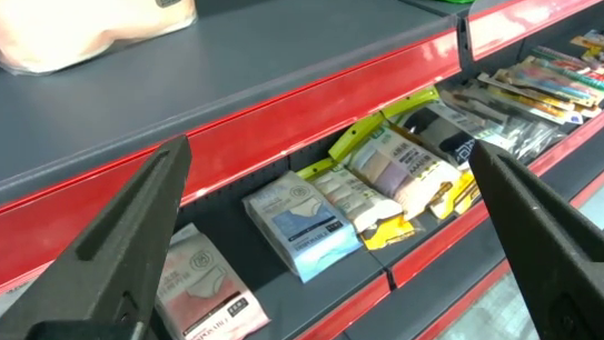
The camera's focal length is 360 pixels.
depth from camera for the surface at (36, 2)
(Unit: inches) approx. 9.9 inches
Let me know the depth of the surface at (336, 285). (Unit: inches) approx. 23.7 inches
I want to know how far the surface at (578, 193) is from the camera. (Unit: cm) approx. 113.5 centimeters
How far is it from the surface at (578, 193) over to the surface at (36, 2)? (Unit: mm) approx. 1385 millimeters
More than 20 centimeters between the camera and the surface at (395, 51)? yes
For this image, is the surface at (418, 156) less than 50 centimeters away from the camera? no
